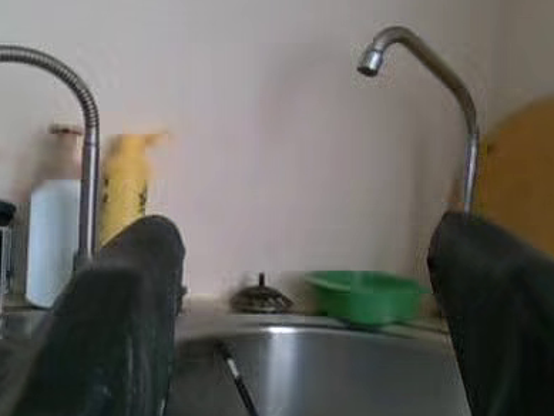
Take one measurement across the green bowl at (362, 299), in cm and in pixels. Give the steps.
Real span ≈ 12.3 cm
Endpoints: (315, 299), (422, 299)
Span in the image = 422 − 315 = 107 px
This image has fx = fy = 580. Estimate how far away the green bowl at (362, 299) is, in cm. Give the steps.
Distance = focal length × real span ÷ span in the image = 580 × 12.3 ÷ 107 = 66.7 cm
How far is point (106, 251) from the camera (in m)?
0.08
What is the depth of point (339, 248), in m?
0.77
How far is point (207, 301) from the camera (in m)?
0.70
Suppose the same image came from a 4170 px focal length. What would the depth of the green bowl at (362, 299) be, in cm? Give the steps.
Distance = focal length × real span ÷ span in the image = 4170 × 12.3 ÷ 107 = 479.4 cm
